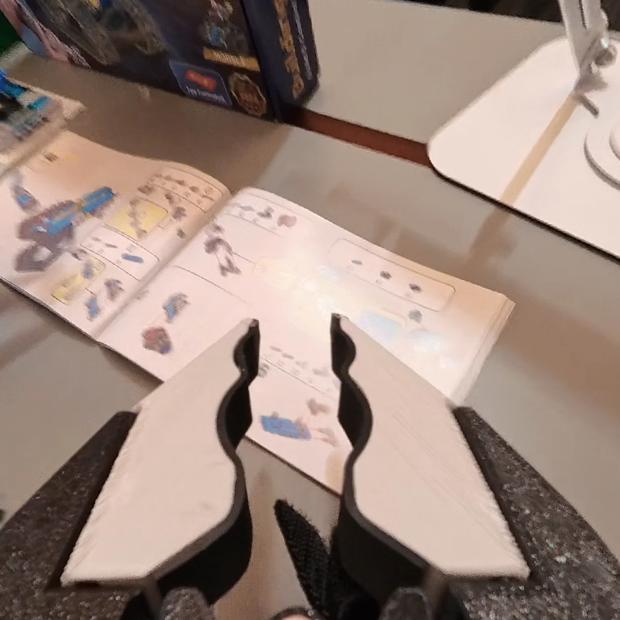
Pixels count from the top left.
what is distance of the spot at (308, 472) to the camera About 18.0 centimetres.
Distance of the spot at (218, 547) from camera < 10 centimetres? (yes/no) Yes
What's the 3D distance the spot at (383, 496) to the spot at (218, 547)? That's roughly 2.9 centimetres.
